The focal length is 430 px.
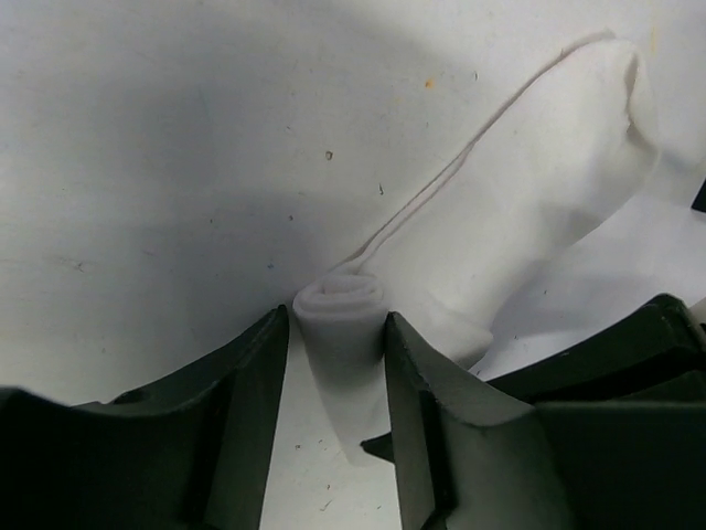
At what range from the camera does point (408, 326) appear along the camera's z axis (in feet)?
0.414

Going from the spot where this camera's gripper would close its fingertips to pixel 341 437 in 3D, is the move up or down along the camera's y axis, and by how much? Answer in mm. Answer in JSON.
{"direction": "down", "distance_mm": 59}

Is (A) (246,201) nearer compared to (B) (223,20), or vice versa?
(B) (223,20)

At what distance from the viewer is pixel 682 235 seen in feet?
1.121

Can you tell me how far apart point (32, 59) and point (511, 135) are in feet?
0.523

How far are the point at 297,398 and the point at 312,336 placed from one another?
0.041m

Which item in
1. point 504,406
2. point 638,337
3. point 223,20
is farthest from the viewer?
point 638,337

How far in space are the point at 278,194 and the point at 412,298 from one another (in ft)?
0.268

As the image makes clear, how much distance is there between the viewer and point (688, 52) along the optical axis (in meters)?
0.227

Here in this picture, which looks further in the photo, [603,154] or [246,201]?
[603,154]

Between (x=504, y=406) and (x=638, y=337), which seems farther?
(x=638, y=337)

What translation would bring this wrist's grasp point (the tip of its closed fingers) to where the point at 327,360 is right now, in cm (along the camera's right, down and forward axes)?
(-0.3, 1.5, 0.3)

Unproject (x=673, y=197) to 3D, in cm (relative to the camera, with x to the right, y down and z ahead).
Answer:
(22.6, -5.0, 29.9)

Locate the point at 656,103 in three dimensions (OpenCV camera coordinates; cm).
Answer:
(16.5, -8.9, 23.1)

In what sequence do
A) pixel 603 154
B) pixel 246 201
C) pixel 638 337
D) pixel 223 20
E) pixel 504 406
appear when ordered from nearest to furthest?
pixel 504 406
pixel 223 20
pixel 246 201
pixel 638 337
pixel 603 154

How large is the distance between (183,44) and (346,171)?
0.060 metres

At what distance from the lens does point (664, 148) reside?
0.850ft

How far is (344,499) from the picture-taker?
0.230 meters

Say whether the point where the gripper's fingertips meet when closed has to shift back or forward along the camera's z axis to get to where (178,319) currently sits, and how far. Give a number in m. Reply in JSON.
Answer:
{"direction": "back", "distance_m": 0.018}

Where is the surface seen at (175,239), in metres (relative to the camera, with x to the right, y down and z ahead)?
(-0.049, -0.008, 0.120)

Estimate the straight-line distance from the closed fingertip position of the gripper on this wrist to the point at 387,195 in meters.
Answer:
0.048

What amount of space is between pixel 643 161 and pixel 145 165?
0.882ft

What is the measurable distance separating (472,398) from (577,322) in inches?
10.31

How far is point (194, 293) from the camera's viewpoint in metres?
0.130

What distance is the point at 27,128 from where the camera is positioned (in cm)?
9.2

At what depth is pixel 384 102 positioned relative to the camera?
5.42 inches

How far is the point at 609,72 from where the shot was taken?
19.6 centimetres
